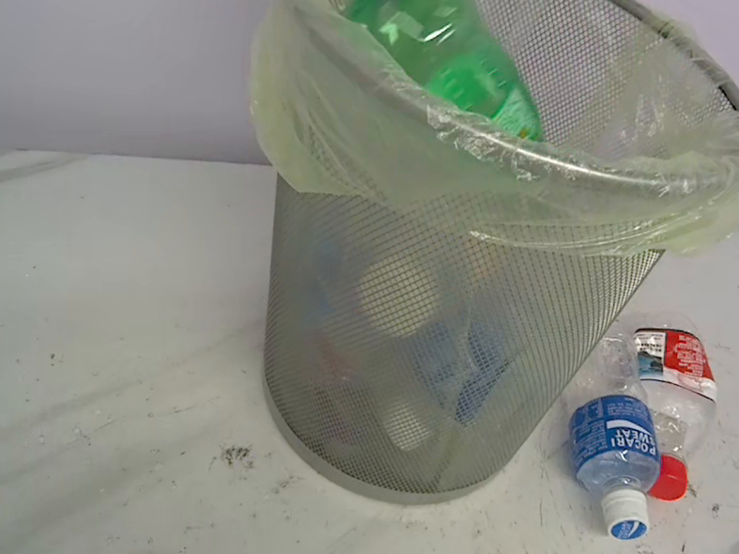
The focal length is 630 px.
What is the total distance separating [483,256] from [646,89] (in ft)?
0.658

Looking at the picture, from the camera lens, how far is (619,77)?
0.409 metres

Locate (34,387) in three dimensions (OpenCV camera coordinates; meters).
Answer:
(-0.211, 0.067, 0.454)

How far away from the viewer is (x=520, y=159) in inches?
9.05

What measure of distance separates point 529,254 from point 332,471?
0.749ft

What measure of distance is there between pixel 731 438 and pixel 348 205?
17.90 inches

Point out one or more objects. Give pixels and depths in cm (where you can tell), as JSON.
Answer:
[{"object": "green bottle", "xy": [443, 43]}, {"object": "bin", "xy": [415, 325], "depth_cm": 32.1}]

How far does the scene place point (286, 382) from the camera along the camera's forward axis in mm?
428

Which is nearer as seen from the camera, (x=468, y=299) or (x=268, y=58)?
(x=468, y=299)

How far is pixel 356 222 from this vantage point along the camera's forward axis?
0.300m

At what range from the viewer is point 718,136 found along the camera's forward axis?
0.296 meters

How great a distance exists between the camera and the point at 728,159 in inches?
10.49

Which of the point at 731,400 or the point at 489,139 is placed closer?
the point at 489,139

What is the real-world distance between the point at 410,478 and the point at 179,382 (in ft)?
0.584

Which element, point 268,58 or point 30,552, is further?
point 30,552

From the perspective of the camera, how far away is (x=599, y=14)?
410 mm

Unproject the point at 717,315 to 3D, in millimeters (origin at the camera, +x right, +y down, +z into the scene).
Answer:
(395, 40, 663)

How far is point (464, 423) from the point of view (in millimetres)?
371
